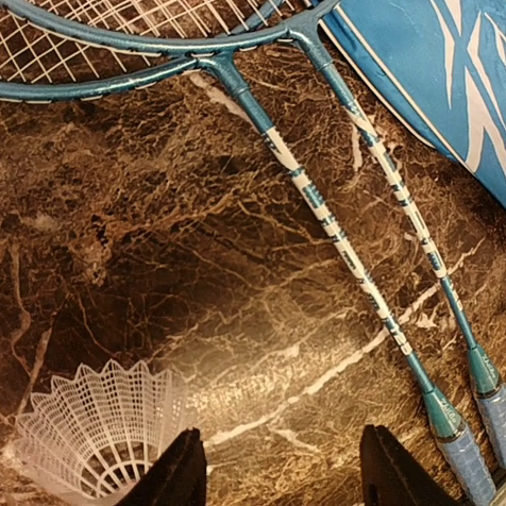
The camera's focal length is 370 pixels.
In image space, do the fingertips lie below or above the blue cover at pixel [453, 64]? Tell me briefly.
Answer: The fingertips appear below the blue cover at pixel [453, 64] in the photo.
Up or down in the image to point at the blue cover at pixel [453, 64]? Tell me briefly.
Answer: The answer is up.
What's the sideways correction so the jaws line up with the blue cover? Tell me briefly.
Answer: Roughly 114 millimeters right for the blue cover.
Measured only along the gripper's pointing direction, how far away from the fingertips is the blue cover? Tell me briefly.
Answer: 172 millimeters in the pointing direction.
